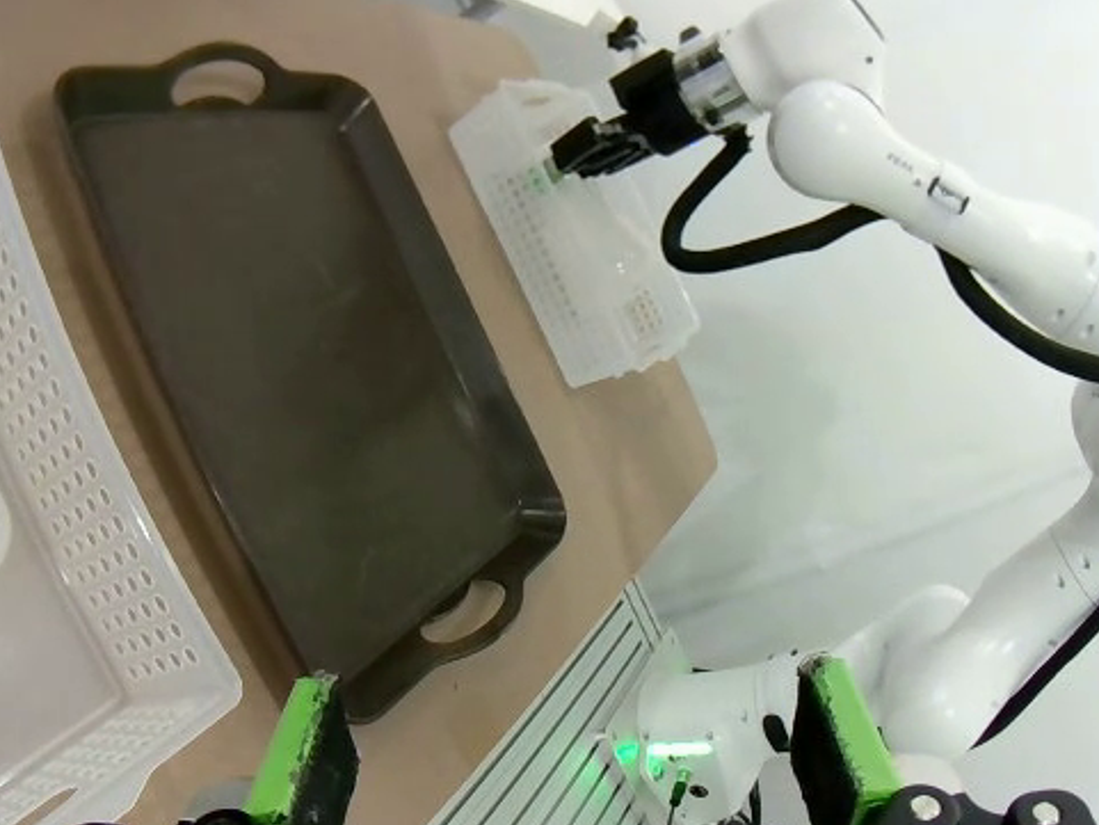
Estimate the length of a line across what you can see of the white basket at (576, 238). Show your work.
Real span: about 28.5 cm
Edges: (504, 83), (641, 369)
Span in pixels = sqrt((641 - 504)^2 + (369 - 83)^2) = 317 px
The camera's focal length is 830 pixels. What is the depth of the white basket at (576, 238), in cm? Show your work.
Distance from the camera = focal length * real span / span in pixels = 830 * 28.5 / 317 = 74.6 cm
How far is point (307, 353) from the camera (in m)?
0.496
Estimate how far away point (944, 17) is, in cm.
125.5
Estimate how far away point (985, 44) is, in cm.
124.0
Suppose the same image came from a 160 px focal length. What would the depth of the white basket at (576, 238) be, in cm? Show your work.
Distance from the camera = focal length * real span / span in pixels = 160 * 28.5 / 317 = 14.4 cm
